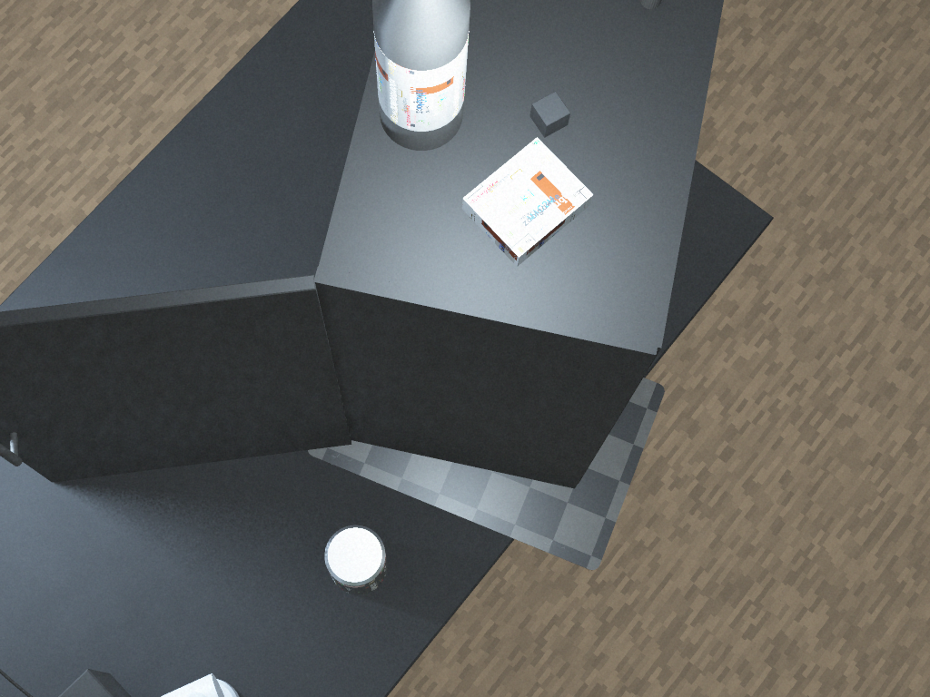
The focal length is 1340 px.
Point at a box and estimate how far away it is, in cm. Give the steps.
Location: (527, 201)
Opposite edges: (487, 234), (566, 168)
Size in the image = √((566 − 487)² + (234 − 168)²) = 103 px
Actual size ≈ 9.2 cm
Distance = focal length × actual size ÷ size in the image = 1340 × 9.2 ÷ 103 = 119.7 cm
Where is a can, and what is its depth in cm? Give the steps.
Location: (356, 559)
Opposite edges: (341, 528), (372, 590)
Size in the image = √((372 − 341)² + (590 − 528)²) = 69 px
Actual size ≈ 8.8 cm
Distance = focal length × actual size ÷ size in the image = 1340 × 8.8 ÷ 69 = 170.9 cm
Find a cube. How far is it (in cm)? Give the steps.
Location: (549, 114)
Opposite edges: (535, 124), (564, 104)
Size in the image = √((564 − 535)² + (124 − 104)²) = 35 px
Actual size ≈ 3.1 cm
Distance = focal length × actual size ÷ size in the image = 1340 × 3.1 ÷ 35 = 118.7 cm
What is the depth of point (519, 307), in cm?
116.7
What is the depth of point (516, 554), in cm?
266.3
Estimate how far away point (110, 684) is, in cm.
161.5
